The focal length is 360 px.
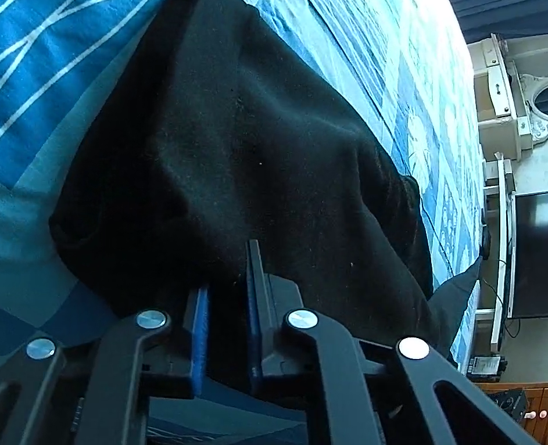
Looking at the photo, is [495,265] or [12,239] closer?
[12,239]

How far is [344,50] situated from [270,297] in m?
0.29

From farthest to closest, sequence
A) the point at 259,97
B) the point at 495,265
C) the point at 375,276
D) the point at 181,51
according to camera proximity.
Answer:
the point at 495,265
the point at 375,276
the point at 259,97
the point at 181,51

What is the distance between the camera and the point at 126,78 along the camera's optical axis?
12.3cm

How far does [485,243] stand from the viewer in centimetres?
194.3

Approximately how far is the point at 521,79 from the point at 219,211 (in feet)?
11.31

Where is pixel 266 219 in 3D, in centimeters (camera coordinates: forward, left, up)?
(15.5, 0.3, 0.1)

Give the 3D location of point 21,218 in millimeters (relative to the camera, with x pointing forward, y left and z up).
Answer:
(101, 86, -2)

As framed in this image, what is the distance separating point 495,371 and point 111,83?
2091 mm

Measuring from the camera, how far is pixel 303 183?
0.17 m

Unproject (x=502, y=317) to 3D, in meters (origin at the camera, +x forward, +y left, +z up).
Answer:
(1.594, -1.228, -0.556)

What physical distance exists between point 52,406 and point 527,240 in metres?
2.35

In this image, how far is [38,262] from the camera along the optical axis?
0.350ft

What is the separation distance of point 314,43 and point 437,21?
2.806ft

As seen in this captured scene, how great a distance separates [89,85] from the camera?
119 mm

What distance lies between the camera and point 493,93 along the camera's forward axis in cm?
219.3

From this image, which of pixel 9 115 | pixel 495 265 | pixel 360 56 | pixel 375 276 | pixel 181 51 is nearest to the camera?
pixel 9 115

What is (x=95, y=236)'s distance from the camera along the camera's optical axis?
10.3 centimetres

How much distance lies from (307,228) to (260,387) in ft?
0.36

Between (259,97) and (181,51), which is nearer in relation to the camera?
(181,51)

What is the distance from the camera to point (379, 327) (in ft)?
0.74

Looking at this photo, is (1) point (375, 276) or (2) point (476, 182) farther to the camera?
(2) point (476, 182)

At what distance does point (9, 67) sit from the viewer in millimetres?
92
